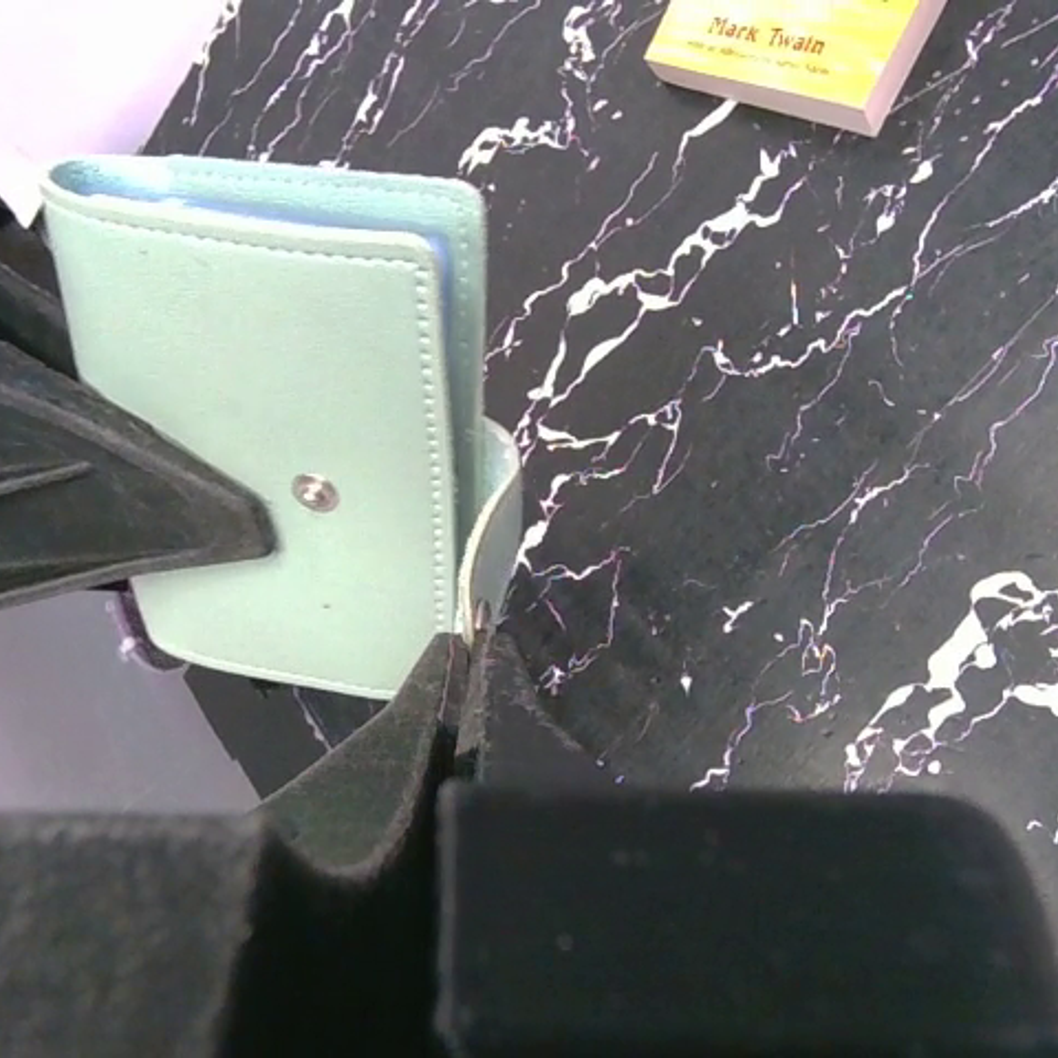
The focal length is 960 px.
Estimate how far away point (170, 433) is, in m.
0.177
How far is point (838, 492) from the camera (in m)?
0.368
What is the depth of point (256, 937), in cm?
3.6
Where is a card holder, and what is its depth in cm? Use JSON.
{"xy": [261, 314], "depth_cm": 15.3}
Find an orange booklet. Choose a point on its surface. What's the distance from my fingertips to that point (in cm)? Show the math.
Where the fingertips would meet: at (469, 652), depth ≈ 14.9 cm
Orange booklet: at (801, 56), depth ≈ 37.2 cm
Forward = object depth - fingertip depth = 37.2 - 14.9 = 22.3 cm
Right of the fingertips ≈ 11.8 cm
Down from the fingertips ≈ -20.7 cm
Distance = √(forward² + right² + down²) = √(22.3² + 11.8² + (-20.7)²) = 32.6 cm
